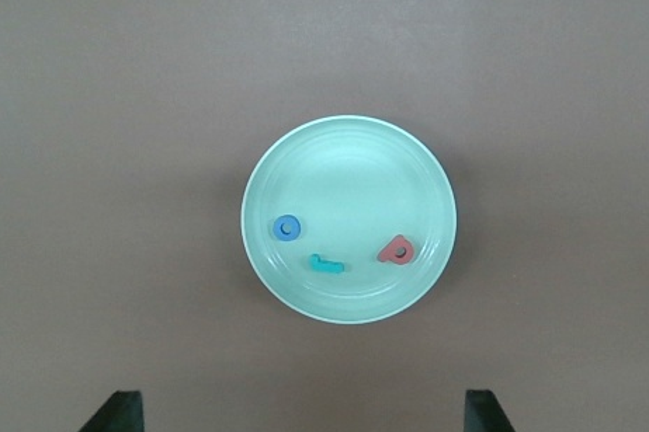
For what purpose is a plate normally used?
Holding or serving food.
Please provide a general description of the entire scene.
A round, pale turquoise plate rests on a plain greyish-brown surface, holding a blue ring-shaped piece, a small teal piece and a red piece with a hole in it. Two dark gripper tips are visible at the bottom edge of the photo.
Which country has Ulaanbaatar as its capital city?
Ulaanbaatar is the capital city of Mongolia.
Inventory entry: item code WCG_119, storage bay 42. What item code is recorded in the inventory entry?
The recorded item code is WCG_119.
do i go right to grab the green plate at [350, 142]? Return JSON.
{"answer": true}
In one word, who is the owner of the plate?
Unknown
